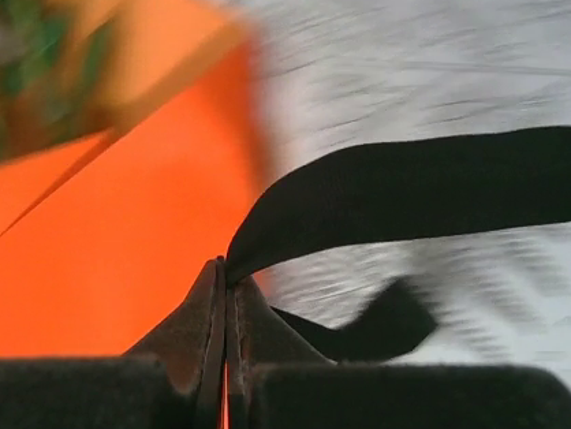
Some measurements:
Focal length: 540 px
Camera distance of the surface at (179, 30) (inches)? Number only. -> 10.3
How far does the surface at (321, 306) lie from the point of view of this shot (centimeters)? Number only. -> 25.7
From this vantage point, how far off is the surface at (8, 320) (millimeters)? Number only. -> 290
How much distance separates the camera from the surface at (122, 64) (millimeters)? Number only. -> 280
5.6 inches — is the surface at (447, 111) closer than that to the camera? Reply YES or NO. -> NO.
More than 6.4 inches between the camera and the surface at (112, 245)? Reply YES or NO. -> YES.
